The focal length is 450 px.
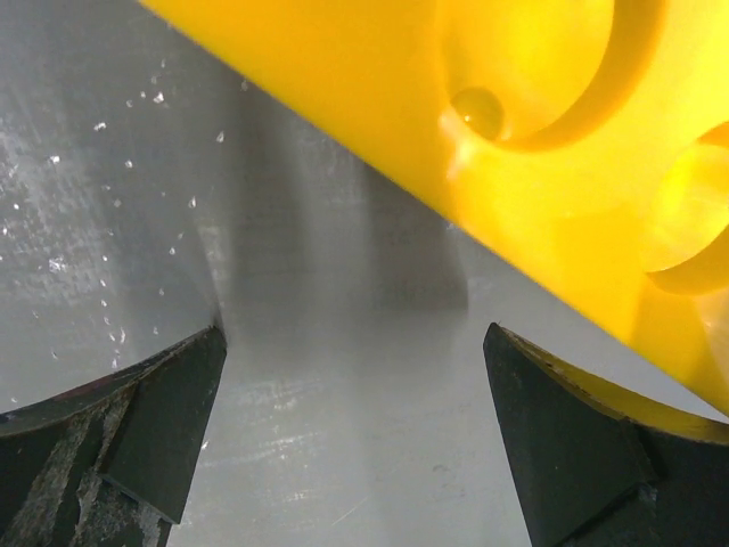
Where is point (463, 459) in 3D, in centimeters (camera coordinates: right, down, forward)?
(4.5, 8.3, 20.2)

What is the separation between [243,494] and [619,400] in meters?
0.158

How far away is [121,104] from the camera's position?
117mm

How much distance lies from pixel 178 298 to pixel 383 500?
0.438 ft

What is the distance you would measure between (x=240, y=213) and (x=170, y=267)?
28 mm

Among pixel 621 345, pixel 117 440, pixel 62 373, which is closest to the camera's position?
pixel 117 440

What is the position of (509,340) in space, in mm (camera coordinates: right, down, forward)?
(42, 18, 129)

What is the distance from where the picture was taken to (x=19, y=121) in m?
0.114

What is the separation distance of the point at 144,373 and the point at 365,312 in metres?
0.078

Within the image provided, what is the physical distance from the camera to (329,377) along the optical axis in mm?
168

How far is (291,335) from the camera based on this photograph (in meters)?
0.157

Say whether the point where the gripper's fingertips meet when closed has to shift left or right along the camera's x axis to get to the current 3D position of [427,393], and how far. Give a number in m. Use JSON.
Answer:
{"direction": "right", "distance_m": 0.029}

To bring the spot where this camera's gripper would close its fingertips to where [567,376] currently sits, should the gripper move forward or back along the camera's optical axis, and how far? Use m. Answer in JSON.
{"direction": "back", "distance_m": 0.049}

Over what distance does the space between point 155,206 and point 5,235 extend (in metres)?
0.043

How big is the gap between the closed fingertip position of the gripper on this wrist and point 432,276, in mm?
35

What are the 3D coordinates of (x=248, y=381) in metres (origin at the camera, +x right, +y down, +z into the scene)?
(-0.042, 0.038, 0.163)

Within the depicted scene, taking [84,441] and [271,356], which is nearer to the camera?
[84,441]

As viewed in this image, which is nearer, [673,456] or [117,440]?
[673,456]

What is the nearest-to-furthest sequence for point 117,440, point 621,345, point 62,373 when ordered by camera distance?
point 117,440
point 62,373
point 621,345

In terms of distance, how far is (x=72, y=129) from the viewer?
11.7 centimetres

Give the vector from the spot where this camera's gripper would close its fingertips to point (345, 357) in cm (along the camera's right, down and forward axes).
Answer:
(-0.3, 0.9, 1.6)

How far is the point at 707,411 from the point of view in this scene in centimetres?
21.9

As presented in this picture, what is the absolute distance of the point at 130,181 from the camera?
0.125 meters

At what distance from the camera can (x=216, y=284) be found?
144mm

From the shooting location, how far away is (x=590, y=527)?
0.274ft

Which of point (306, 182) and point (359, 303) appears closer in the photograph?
point (306, 182)
